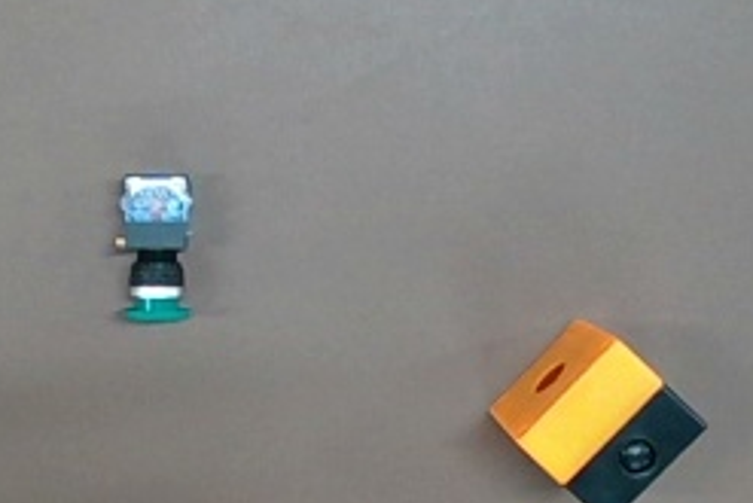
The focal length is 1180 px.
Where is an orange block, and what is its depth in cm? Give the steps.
Location: (586, 382)
Endpoints: (525, 452), (625, 345)
Apparent size = √((625 − 525)² + (452 − 345)²) = 146 px
Physical size ≈ 7.2 cm
Distance = focal length × physical size / apparent size = 1180 × 7.2 / 146 = 58.2 cm
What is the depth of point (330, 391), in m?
0.660
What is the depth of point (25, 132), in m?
0.642
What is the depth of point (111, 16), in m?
0.632
